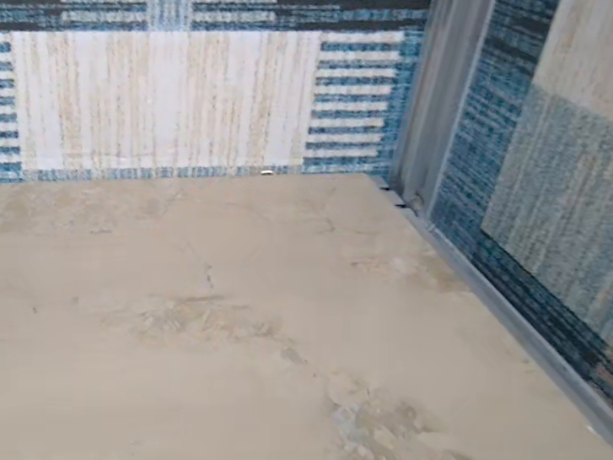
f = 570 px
- Can you tell how far the spot at column 265, row 157 is from the camera (cm)? Just the number.
= 53.0
- The spot at column 237, row 275 — depth (cm)? Just the number.
= 37.3
- Depth comparison between the spot at column 493, row 311 and the spot at column 491, row 27: which is farther?
= spot at column 491, row 27
- Under 85 cm from the camera, the spot at column 472, row 312? Return a boolean.
= True
- Need to know if the spot at column 302, row 173 is further from the camera than the spot at column 237, row 259. Return a boolean.
= True
- How far is the spot at column 237, row 259 to the spot at column 237, row 275 (cm)? Just the number.
= 1.8
